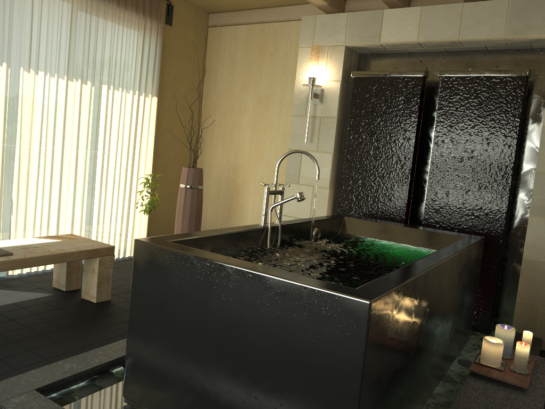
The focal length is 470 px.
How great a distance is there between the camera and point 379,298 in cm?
150

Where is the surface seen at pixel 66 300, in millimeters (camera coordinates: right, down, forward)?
(-1460, 727, 3342)

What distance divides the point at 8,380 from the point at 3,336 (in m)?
0.71

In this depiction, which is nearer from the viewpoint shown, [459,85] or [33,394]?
[33,394]

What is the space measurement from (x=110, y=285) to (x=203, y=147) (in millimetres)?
2315

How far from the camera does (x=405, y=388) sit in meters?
1.94

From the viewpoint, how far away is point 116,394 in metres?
2.15

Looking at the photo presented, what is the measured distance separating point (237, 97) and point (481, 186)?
2.68 m

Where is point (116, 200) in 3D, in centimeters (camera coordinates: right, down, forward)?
(-149, 3, 449)

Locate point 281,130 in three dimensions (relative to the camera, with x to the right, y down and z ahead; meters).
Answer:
(0.09, -0.68, 4.78)

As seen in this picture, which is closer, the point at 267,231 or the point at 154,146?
the point at 267,231

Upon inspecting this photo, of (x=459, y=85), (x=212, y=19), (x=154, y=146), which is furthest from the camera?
(x=212, y=19)

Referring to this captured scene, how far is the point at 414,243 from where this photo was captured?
327 cm

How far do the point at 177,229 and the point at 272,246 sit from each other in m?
1.81

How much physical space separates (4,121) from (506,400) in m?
3.66

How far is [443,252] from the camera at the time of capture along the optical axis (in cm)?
246

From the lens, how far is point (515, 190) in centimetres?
363

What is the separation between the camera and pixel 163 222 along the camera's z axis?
201 inches

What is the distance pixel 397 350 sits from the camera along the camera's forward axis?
5.76 ft

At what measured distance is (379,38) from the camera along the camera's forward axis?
3874 millimetres

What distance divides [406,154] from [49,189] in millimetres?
2934

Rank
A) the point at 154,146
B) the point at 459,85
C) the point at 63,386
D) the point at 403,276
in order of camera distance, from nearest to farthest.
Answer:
the point at 403,276 < the point at 63,386 < the point at 459,85 < the point at 154,146

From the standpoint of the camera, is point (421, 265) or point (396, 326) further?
point (421, 265)
